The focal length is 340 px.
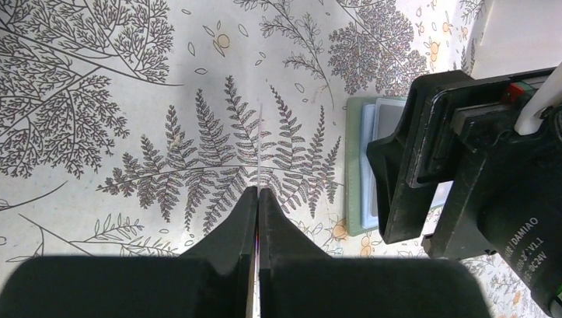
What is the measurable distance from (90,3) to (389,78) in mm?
209

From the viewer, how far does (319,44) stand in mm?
218

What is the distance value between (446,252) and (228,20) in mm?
162

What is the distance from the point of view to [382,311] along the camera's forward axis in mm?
31

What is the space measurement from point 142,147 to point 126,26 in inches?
2.26

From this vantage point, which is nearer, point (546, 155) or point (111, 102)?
point (546, 155)

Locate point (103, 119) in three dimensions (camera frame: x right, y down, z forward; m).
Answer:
(-0.083, -0.019, 0.151)

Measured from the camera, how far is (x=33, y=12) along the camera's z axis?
130 mm

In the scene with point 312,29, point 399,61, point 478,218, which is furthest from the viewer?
point 399,61

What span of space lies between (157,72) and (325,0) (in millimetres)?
121

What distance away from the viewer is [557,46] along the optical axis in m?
0.274

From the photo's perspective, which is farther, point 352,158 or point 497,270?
point 497,270

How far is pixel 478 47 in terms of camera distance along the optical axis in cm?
33.2

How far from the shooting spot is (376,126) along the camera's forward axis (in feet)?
0.849

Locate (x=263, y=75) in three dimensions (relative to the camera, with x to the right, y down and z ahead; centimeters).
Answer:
(-1.1, -5.0, 19.7)

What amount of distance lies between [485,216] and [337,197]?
0.114 m

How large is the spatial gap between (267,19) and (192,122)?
2.97 inches

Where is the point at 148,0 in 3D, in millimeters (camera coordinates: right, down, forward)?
(-64, -76, 154)

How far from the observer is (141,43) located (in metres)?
0.156

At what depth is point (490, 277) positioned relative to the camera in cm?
43.1

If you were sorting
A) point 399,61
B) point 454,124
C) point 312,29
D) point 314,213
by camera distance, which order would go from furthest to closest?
point 399,61 → point 314,213 → point 312,29 → point 454,124

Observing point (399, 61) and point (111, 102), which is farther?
point (399, 61)

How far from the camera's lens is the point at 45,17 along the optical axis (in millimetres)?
132
